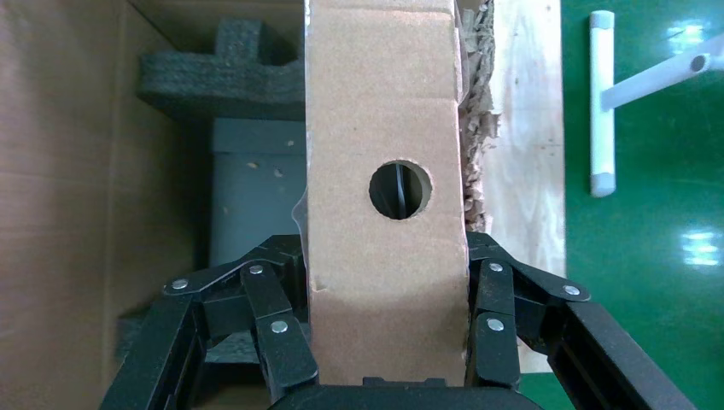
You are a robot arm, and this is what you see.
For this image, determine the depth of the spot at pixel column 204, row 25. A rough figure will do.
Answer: Maybe 15 inches.
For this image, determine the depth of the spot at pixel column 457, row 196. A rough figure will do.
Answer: 5 inches.
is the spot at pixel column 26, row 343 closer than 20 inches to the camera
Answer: yes
